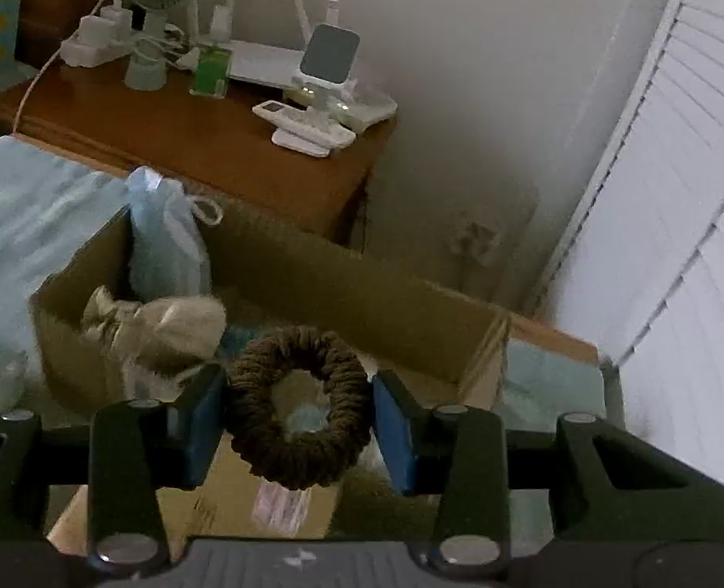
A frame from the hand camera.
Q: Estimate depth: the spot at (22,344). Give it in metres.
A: 0.30m
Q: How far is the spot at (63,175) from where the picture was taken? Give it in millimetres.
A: 429mm
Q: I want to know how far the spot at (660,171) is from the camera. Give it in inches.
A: 23in
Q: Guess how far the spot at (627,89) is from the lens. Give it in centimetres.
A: 76cm
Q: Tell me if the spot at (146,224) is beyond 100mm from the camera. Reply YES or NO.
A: YES
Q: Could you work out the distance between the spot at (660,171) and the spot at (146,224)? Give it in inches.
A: 21in
